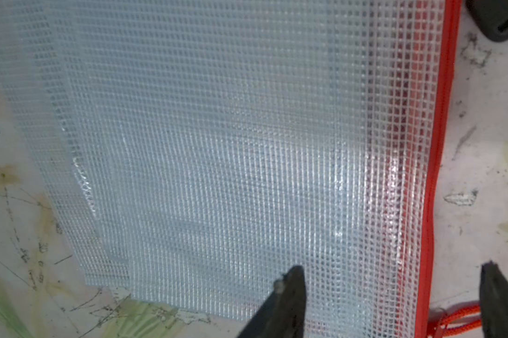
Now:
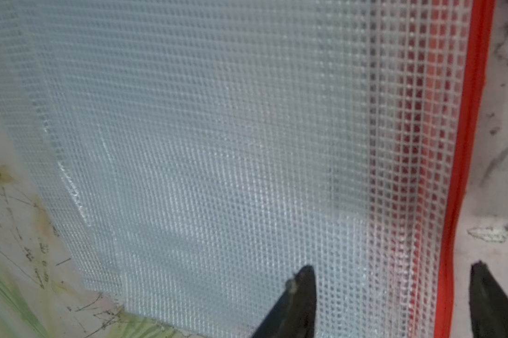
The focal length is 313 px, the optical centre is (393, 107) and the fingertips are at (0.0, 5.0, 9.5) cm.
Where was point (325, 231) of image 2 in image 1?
[328, 202]
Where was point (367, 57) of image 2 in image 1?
[366, 57]
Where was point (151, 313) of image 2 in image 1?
[158, 298]
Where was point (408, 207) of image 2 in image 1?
[397, 176]
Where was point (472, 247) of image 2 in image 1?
[447, 211]
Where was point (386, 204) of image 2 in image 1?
[379, 174]
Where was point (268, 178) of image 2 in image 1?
[279, 161]
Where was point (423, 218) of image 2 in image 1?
[410, 184]
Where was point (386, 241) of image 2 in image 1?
[379, 206]
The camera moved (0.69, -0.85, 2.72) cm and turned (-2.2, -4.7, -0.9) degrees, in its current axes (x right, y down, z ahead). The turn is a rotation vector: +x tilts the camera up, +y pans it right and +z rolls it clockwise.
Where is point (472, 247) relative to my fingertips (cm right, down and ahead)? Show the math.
In image 1: (447, 211)
Lens distortion: small
With the camera's turn undone = (447, 211) rotated by (2.2, 4.7, 0.9) degrees = (471, 201)
Disparity in y = 201 - 247 = -46 px
Pixels from centre = 201 - 107 = 94 px
Depth = (focal length * move down - pixels from centre * move ahead) / disparity = (313 * (-0.85) - 94 * 2.72) / (-46) = (-266.05 - 255.68) / (-46) = -521.73 / (-46) = 11.3 cm
Right of the camera: about 2.9 cm
Down from the camera: about 4.7 cm
Offset = (right, down, depth) - fingertips = (2.9, 4.7, 11.3) - (0.0, 5.0, 9.5) = (2.9, -0.3, 1.8) cm
Between the fingers? no
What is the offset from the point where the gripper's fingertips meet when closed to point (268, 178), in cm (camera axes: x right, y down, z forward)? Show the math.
In image 1: (279, 161)
Lens distortion: small
With the camera's turn undone = (279, 161) rotated by (2.2, 4.7, 0.9) degrees = (307, 146)
Disparity in x = 307 - 268 = 39 px
Pixels from centre = 307 - 393 = -86 px
Depth = (focal length * move right - pixels from centre * move ahead) / disparity = (313 * 0.69 - (-86) * 2.72) / 39 = (215.97 - (-233.92)) / 39 = 449.89 / 39 = 11.5 cm
Right of the camera: about -4.6 cm
Down from the camera: about 2.4 cm
Offset = (right, down, depth) - fingertips = (-4.6, 2.4, 11.5) - (0.0, 5.0, 9.5) = (-4.6, -2.6, 2.0) cm
Between the fingers? no
